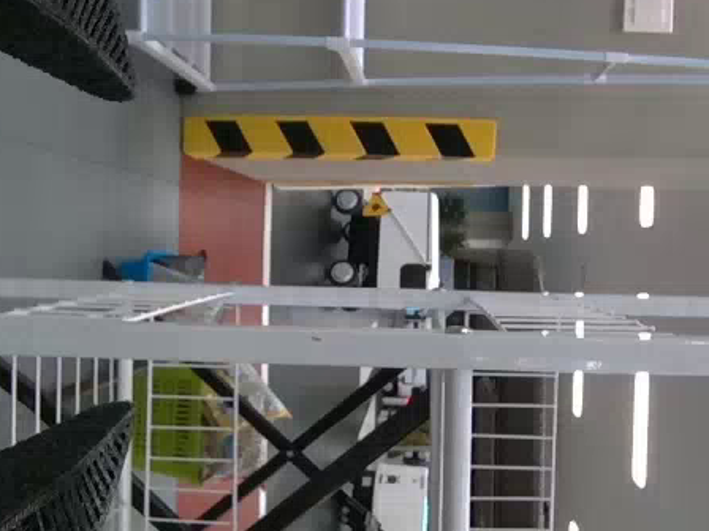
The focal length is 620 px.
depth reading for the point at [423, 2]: 1.5 meters
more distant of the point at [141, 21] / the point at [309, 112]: the point at [309, 112]
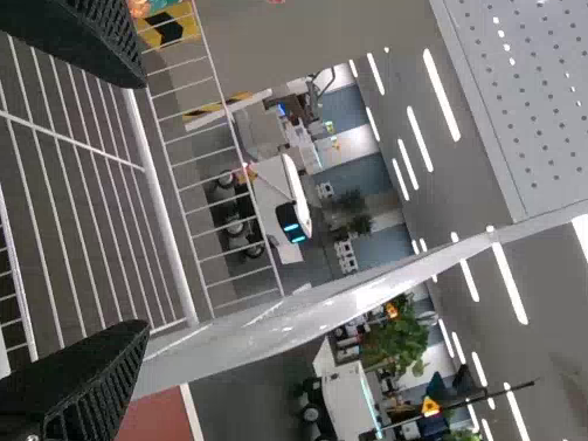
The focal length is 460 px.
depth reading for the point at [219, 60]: 1.9 meters
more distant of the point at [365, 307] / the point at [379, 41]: the point at [379, 41]
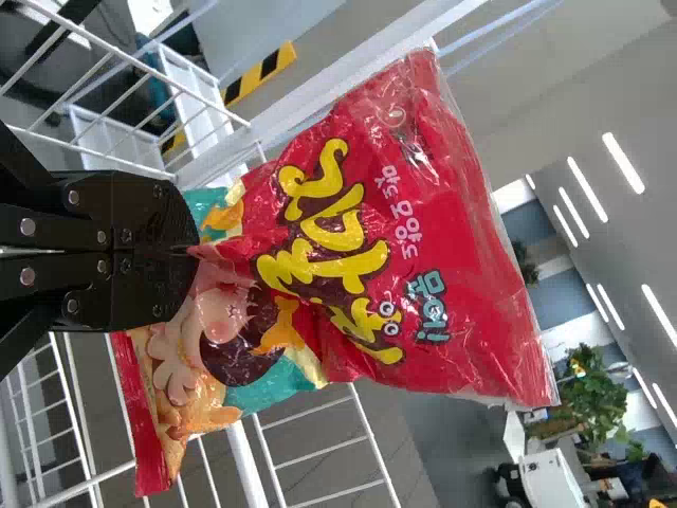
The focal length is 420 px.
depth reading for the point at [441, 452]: 3.4 meters
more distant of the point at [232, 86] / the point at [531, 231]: the point at [531, 231]
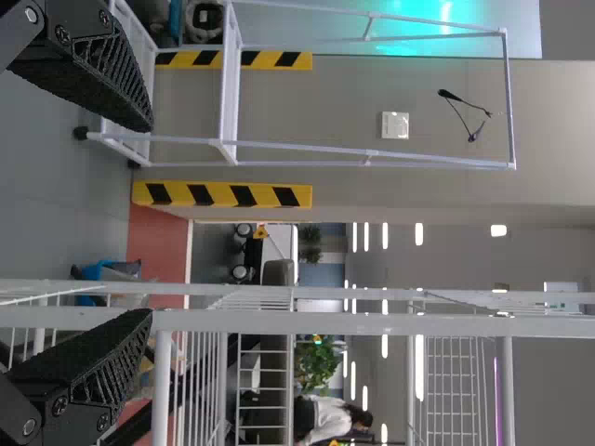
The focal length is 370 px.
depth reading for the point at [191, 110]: 1.7 meters
